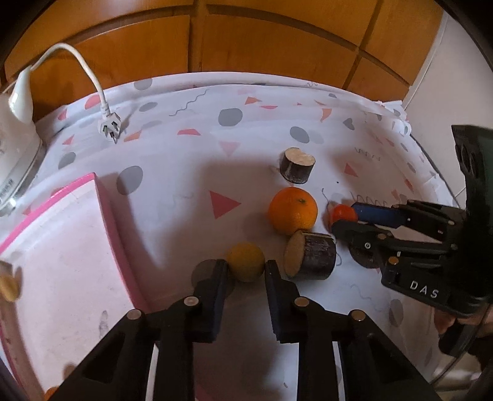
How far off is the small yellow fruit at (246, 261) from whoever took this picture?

11.6 centimetres

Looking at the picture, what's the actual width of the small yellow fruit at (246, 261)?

2.4 centimetres

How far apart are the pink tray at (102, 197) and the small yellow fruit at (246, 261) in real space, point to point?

11.5 centimetres

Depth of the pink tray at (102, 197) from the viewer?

11.2 centimetres

